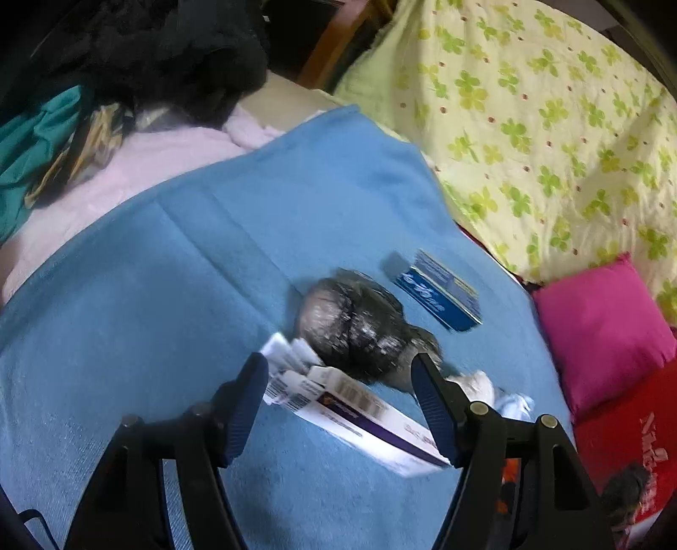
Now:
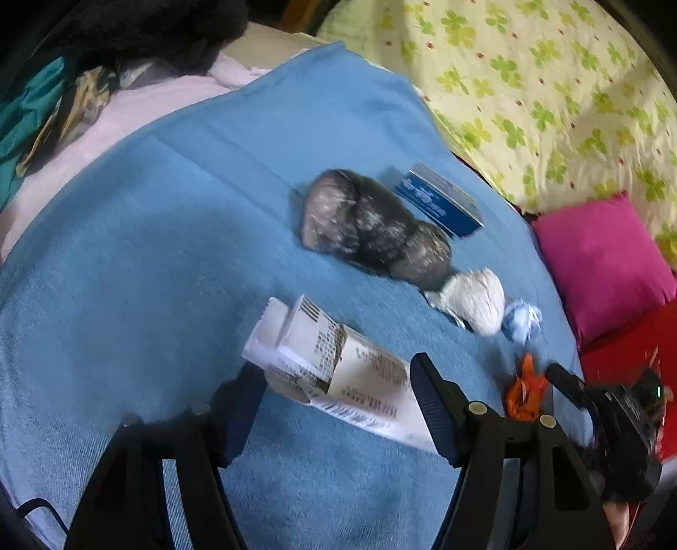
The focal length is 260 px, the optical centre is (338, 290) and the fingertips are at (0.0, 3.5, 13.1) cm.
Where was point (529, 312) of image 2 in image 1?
[520, 405]
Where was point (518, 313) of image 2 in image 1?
[508, 408]
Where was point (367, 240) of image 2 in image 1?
[358, 355]
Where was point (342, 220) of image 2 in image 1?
[335, 335]
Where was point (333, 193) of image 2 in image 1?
[328, 309]
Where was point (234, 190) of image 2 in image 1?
[229, 282]
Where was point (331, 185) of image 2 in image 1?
[327, 300]
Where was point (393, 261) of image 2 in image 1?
[383, 373]
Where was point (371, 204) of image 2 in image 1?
[365, 320]
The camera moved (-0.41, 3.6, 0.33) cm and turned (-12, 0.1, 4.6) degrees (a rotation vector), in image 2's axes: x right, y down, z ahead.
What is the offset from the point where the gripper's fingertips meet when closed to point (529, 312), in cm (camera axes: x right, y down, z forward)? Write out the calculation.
In image 1: (520, 405)
Lens distortion: too large to triangulate
Depth by eye: about 21.5 cm
Right of the camera: about 19.9 cm
Down from the camera: about 2.2 cm
Offset = (right, down, depth) - fingertips = (19.9, 2.2, 21.5) - (0.0, 3.5, 13.1) = (19.9, -1.3, 8.4) cm
Between the fingers? no
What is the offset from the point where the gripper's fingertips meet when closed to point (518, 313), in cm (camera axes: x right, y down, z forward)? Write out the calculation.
In image 1: (508, 408)
Lens distortion: too large to triangulate
Depth by eye: about 21.2 cm
Right of the camera: about 17.9 cm
Down from the camera: about 2.2 cm
Offset = (right, down, depth) - fingertips = (17.9, 2.2, 21.2) - (0.0, 3.5, 13.1) = (17.9, -1.3, 8.1) cm
Between the fingers? no
